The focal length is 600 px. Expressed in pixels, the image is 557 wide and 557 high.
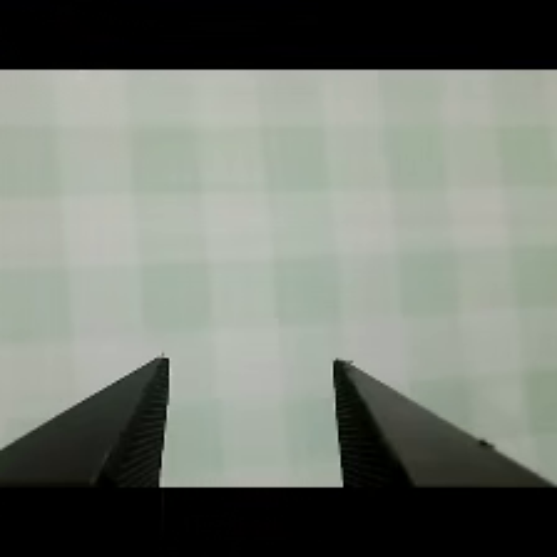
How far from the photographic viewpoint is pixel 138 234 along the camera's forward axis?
1.109ft

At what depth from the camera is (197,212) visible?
345 millimetres

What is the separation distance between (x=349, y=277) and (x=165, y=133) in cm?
13.7

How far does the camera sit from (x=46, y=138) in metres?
0.332

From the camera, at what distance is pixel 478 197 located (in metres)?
0.378

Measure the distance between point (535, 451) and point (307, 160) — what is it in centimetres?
23.1

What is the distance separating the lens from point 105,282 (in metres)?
0.333

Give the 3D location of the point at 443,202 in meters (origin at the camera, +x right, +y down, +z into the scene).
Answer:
(0.115, -0.054, 0.374)

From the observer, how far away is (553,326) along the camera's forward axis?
1.255 feet

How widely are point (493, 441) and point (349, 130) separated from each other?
0.696 ft

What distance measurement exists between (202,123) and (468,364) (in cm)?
21.9

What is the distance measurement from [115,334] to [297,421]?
116mm

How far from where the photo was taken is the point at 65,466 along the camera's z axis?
74 mm

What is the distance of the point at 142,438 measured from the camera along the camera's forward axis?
97 mm

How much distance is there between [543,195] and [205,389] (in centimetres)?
24.9

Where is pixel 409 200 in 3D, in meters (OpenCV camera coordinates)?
(0.093, -0.055, 0.370)

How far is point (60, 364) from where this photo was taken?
1.071ft

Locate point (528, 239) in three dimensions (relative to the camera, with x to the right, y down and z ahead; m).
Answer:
(0.172, -0.031, 0.382)
